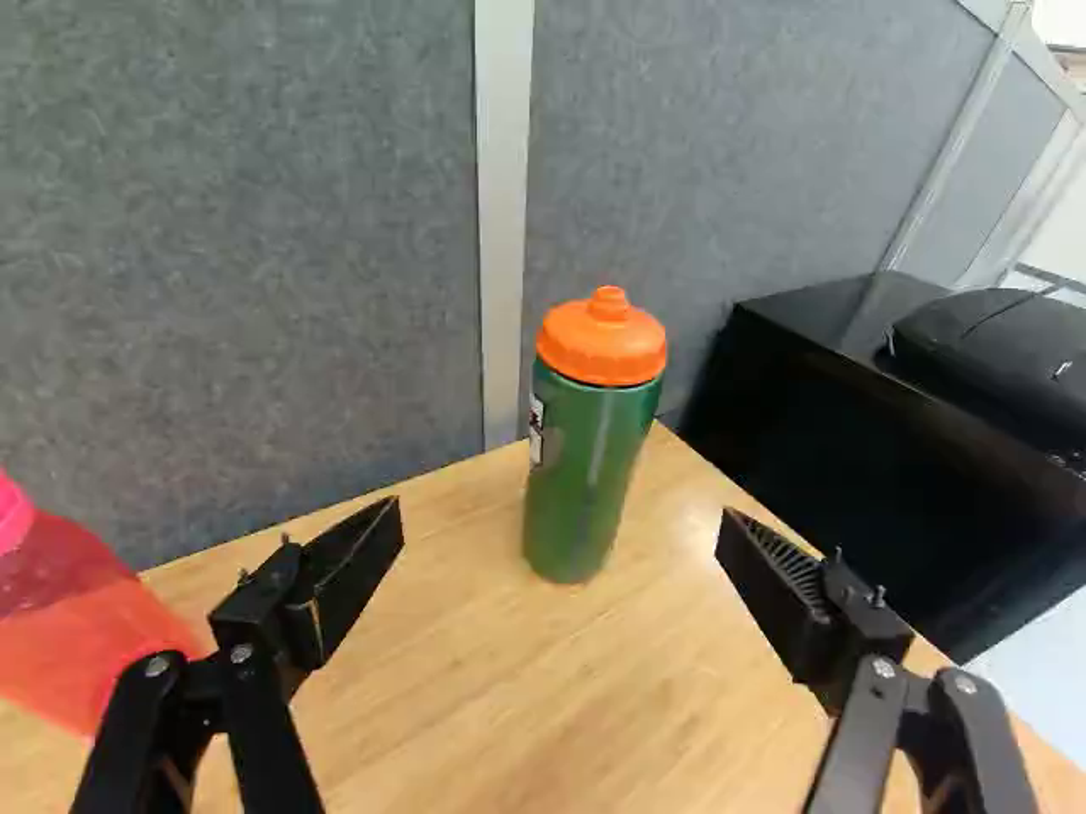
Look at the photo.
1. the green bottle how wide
64 millimetres
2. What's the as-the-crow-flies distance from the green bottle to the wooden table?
155 millimetres
